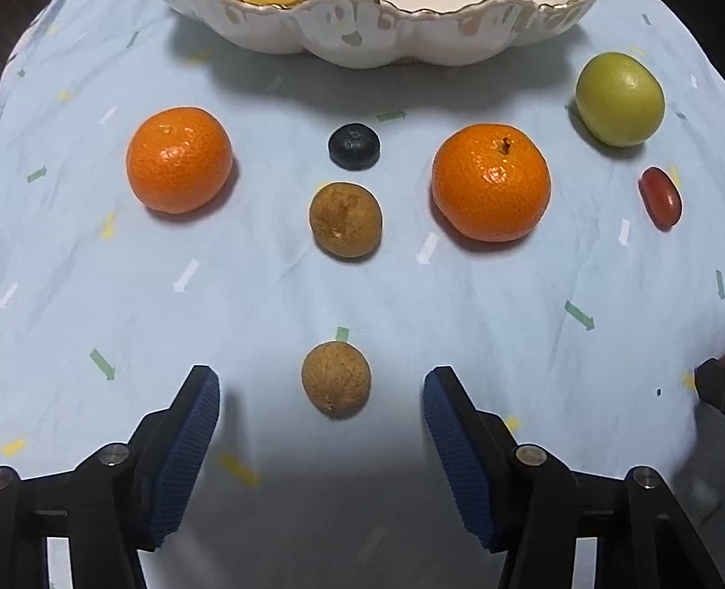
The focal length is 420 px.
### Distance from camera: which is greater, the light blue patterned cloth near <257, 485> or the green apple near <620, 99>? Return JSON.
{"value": "green apple"}

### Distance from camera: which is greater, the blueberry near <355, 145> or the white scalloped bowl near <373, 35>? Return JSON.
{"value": "blueberry"}

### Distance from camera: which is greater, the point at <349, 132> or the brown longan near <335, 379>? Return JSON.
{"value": "point at <349, 132>"}

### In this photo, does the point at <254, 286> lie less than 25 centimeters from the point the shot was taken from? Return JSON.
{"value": true}

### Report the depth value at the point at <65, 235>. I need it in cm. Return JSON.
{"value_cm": 15.9}

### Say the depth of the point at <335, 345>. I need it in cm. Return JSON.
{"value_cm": 13.1}

